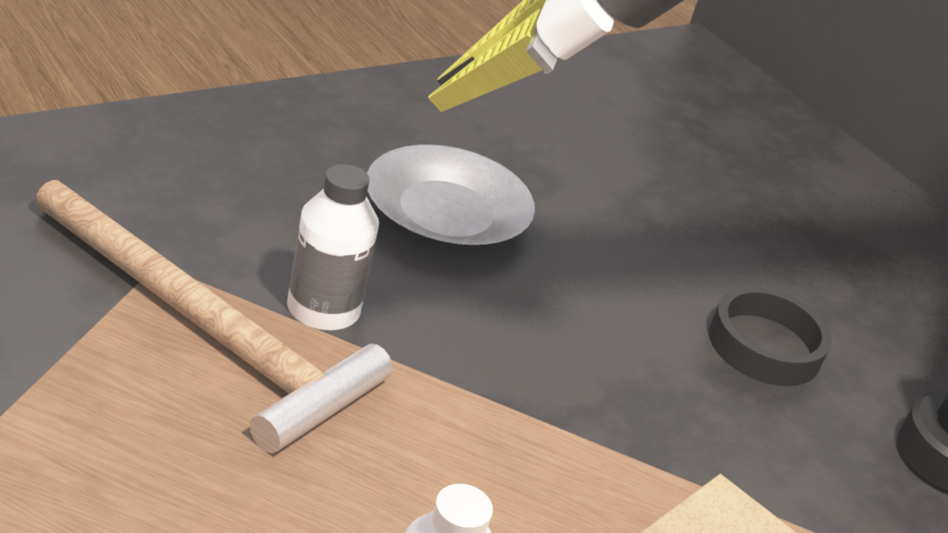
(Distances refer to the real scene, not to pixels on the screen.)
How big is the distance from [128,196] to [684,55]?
26.09 inches

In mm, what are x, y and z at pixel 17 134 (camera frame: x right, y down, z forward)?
(-366, -106, 1076)

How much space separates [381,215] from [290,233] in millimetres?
82

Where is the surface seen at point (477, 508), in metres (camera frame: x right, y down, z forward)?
(0.002, 0.127, 0.704)

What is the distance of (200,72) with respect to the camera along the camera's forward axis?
2.769 meters

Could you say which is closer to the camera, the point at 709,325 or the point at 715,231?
the point at 709,325

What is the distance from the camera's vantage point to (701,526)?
32.54 inches

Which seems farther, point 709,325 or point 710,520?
point 709,325

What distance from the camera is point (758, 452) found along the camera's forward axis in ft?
3.142

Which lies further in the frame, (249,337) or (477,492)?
(249,337)

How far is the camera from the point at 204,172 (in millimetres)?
1088

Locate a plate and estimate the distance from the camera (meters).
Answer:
[450, 195], 1.130 meters

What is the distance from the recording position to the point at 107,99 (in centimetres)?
261.7

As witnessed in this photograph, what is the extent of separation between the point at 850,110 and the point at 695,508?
66.6cm

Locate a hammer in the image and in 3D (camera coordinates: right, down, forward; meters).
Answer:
(227, 326), at (-0.168, 0.041, 0.912)

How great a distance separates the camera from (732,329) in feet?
3.371

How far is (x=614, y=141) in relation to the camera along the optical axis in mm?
1268

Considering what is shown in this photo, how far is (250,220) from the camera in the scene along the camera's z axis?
3.444ft

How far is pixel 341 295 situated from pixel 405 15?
2303 millimetres
